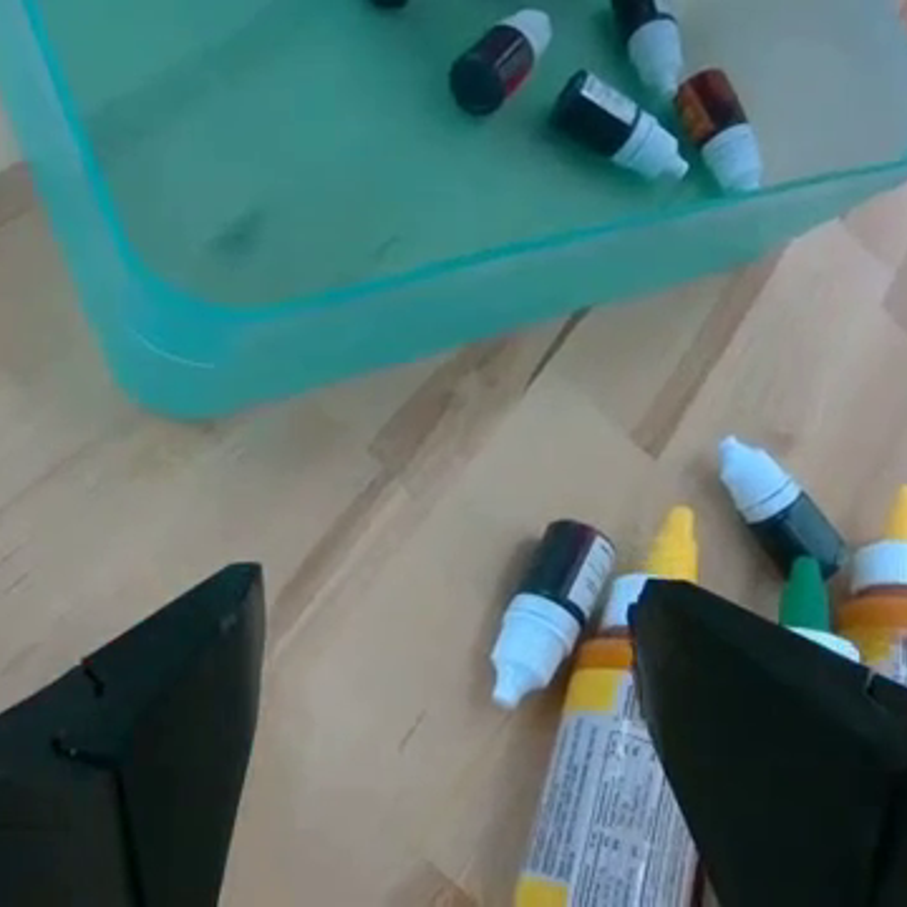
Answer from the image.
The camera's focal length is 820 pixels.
If objects are stored in an array ordered by image column, with index 0 at the left, which gets the last index: the white cap seen at (759,482) or the yellow-capped bottle seen at (613,847)?
(A) the yellow-capped bottle (B) the white cap
(B) the white cap

Seen from the reverse side of a transparent slide of this photo, which side of the orange-labelled bottle seen at (905,621) is the white cap seen at (759,482) on: right or left?
(A) right (B) left
(A) right

Would the small dark bottle seen at (490,71) lead if the yellow-capped bottle seen at (613,847) and the small dark bottle seen at (490,71) got reeled in toward the camera together?
(A) no (B) yes
(A) no

Looking through the camera, which side of the orange-labelled bottle seen at (905,621) does the small dark bottle seen at (490,71) not sit on, left or right?
(A) right (B) left
(A) right

After flipping this image so top swaps with bottom, is the yellow-capped bottle seen at (613,847) on the left or right?
(A) right (B) left
(A) right

